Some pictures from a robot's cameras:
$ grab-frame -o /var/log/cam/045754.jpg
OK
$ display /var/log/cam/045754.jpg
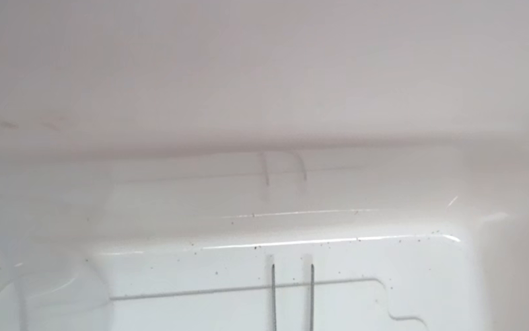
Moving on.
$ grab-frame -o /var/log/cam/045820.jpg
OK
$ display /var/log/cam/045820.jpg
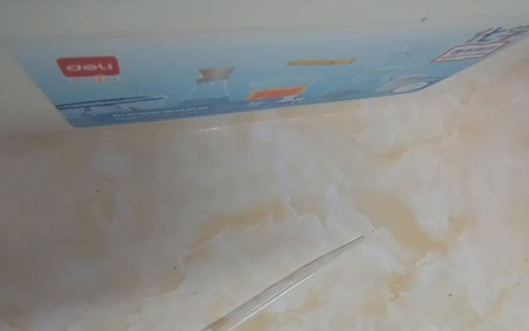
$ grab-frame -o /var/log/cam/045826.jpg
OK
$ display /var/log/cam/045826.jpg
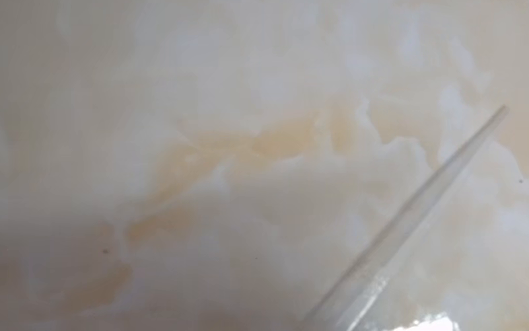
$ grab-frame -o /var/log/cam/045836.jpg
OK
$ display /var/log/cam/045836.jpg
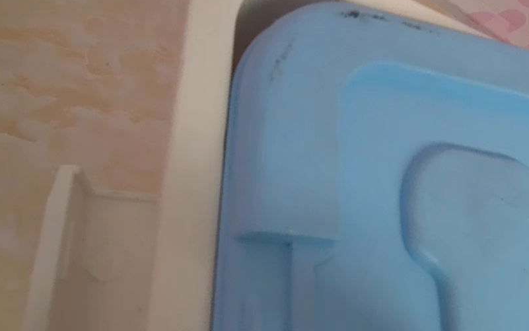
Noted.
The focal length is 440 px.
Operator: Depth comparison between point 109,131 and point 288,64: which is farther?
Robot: point 109,131
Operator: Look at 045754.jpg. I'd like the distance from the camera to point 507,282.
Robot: 20.3cm
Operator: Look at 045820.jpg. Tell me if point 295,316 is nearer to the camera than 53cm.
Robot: yes
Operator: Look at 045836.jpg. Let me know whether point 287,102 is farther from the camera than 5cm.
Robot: yes
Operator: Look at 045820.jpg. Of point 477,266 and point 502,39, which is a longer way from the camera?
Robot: point 477,266
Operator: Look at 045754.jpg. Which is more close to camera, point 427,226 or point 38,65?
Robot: point 38,65
